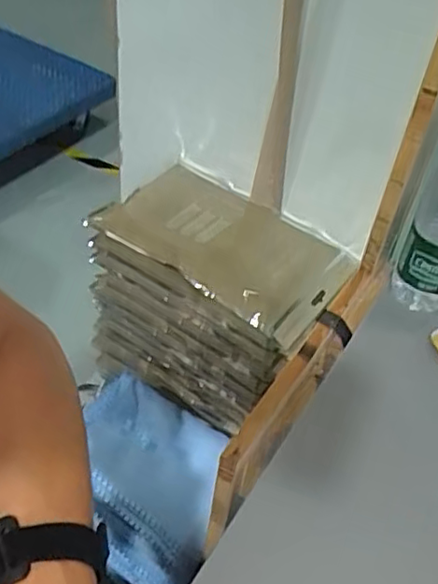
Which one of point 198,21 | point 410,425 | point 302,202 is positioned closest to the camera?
point 410,425

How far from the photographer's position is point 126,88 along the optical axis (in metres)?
0.742

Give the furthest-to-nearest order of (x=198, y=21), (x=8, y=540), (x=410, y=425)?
(x=198, y=21) → (x=410, y=425) → (x=8, y=540)

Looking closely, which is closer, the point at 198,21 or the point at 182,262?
the point at 182,262

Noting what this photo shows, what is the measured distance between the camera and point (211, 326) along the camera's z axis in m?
0.624

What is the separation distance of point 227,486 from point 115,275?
0.887ft

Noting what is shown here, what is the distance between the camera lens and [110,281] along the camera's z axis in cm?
67.7

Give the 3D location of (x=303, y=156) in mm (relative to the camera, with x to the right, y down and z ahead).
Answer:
(92, -147, 724)

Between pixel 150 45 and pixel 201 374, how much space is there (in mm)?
351

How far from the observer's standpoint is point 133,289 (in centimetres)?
66.0

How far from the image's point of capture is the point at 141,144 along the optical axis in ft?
2.492

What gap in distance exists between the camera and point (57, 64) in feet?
6.567

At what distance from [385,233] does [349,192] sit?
0.102 m

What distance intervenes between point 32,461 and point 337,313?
1.116ft

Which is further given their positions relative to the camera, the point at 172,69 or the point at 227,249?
the point at 172,69

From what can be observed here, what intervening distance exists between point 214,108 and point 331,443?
38.2cm

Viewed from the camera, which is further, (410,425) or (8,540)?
(410,425)

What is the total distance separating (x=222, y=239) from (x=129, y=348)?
0.176 meters

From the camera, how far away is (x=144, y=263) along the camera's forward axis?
0.629 m

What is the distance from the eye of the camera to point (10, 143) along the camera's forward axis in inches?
78.97

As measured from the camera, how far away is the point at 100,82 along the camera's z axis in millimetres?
1924

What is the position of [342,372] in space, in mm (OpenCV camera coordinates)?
(111, 73, 571)

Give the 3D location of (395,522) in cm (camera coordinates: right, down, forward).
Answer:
(13.3, 17.3, 46.2)
